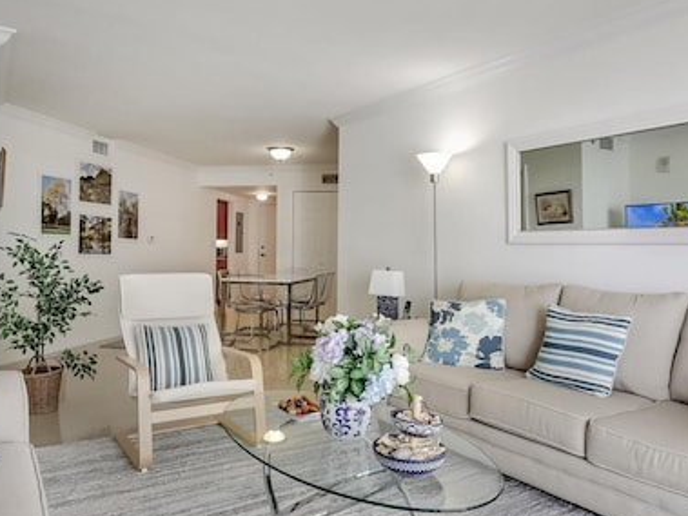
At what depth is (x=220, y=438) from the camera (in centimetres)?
327

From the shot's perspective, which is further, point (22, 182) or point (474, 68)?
point (22, 182)

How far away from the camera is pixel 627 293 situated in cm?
300

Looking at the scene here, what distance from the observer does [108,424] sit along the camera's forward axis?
3.54 m

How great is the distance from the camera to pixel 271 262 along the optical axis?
12.1 meters

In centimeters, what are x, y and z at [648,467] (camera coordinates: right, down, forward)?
(110, 76, 206)

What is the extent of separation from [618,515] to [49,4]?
3637 millimetres

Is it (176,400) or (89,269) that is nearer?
(176,400)

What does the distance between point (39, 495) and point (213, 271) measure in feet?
25.9

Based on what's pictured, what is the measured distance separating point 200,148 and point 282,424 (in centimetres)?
562

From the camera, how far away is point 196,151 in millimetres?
7497

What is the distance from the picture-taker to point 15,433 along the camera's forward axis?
1.85 m

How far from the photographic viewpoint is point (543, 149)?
366cm

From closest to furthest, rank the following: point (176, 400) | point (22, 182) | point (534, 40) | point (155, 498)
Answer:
1. point (155, 498)
2. point (176, 400)
3. point (534, 40)
4. point (22, 182)

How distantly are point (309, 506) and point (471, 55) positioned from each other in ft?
9.80

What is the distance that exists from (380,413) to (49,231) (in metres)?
4.79

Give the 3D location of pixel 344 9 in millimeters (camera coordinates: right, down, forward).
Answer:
(-5, -1367, 3071)

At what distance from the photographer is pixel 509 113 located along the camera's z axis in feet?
12.8

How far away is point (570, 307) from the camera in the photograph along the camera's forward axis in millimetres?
3103

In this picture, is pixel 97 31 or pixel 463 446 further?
pixel 97 31

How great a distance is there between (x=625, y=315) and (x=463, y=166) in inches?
70.8

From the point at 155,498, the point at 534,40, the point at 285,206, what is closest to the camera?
the point at 155,498

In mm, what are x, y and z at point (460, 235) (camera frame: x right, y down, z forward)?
(879, -173, 4280)
